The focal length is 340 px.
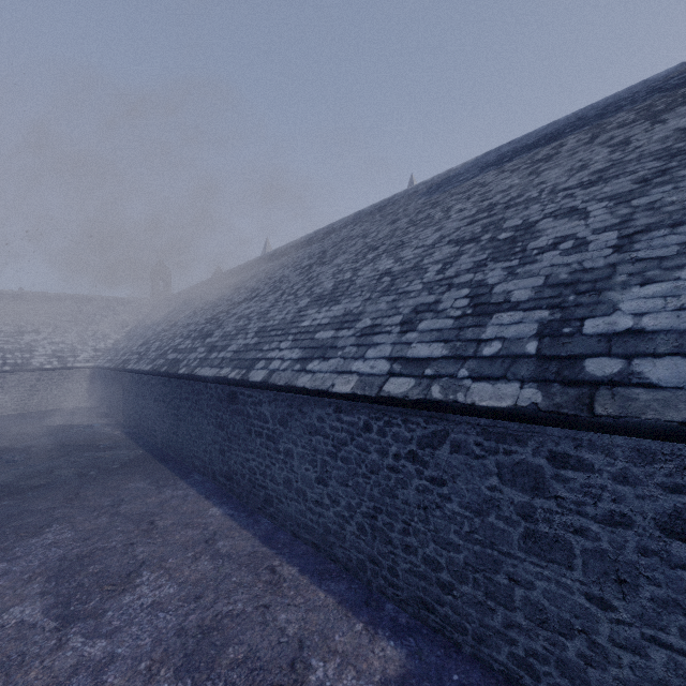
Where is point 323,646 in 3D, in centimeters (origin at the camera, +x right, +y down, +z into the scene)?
(-23, 358, 404)

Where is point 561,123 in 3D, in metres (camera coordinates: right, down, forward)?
(5.47, -5.49, 8.59)

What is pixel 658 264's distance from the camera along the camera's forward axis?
11.8ft

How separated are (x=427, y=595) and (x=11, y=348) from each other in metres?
30.8

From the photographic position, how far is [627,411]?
2.69 metres

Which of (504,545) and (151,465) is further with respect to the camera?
(151,465)

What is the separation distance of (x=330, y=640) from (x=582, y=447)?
3.65m

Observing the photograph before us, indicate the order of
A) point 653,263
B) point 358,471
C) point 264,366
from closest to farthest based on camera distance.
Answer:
1. point 653,263
2. point 358,471
3. point 264,366

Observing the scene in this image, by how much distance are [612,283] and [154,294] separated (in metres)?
37.5

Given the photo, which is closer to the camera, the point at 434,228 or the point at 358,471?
the point at 358,471

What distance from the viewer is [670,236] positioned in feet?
12.4

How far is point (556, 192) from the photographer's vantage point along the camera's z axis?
233 inches

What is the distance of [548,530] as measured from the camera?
10.6ft

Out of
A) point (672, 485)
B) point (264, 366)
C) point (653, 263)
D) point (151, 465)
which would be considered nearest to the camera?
point (672, 485)

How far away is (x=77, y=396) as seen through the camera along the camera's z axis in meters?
24.9

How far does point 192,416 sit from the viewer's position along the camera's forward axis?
407 inches

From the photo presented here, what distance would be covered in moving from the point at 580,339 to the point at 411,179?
34.4m

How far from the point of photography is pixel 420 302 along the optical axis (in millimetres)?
5730

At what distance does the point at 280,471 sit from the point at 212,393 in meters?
3.51

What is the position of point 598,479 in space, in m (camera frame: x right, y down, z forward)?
(2.20, 1.18, 2.95)

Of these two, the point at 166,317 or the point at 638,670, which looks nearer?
the point at 638,670

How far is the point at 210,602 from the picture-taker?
4812 millimetres

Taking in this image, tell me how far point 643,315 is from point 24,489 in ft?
44.8
